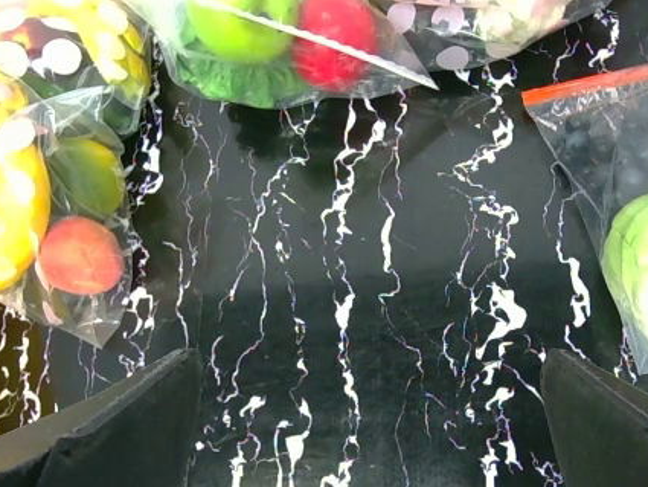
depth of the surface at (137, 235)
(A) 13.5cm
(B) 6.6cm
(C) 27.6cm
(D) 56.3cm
D
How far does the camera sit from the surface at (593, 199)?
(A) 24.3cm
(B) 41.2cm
B
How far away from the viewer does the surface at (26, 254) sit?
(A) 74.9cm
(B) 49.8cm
B
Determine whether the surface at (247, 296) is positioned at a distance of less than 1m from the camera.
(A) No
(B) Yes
B
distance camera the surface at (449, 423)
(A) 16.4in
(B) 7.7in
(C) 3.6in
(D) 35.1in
A
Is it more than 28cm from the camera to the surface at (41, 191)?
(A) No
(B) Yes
B
